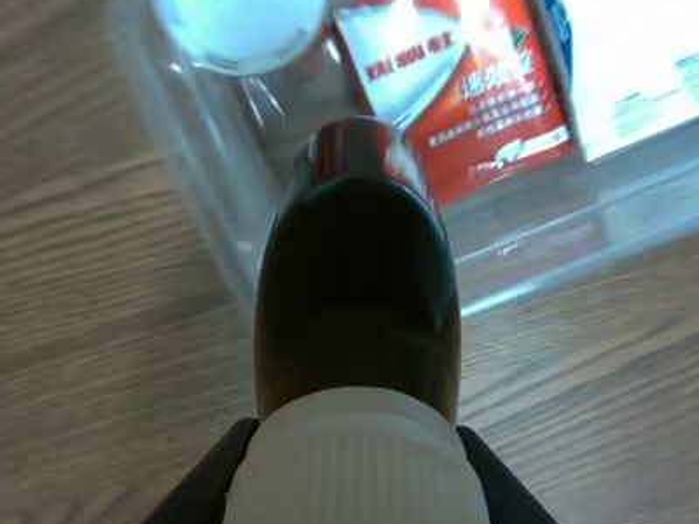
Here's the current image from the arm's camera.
What margin of depth does pixel (521, 413) have over pixel (357, 39)? Tell me briefly.
Answer:
9.7 centimeters more distance.
the depth at pixel (540, 266)? Tell me briefly.
Answer:
Close to 28.3 centimeters.
Give me the depth of pixel (116, 151). Tell me briefly.
Answer:
I'd say 25.9 centimeters.
does pixel (657, 488) exceed 60 centimeters in distance from the camera
Yes or no?
Answer:
no
Which one's further back, pixel (518, 51) or pixel (299, 369)? Tell me briefly.
Answer:
Pixel (518, 51) is deeper.
Measure how far pixel (521, 413) and pixel (357, 39) are from each other. Tell me briefly.
Answer:
That's roughly 21.3 centimeters.
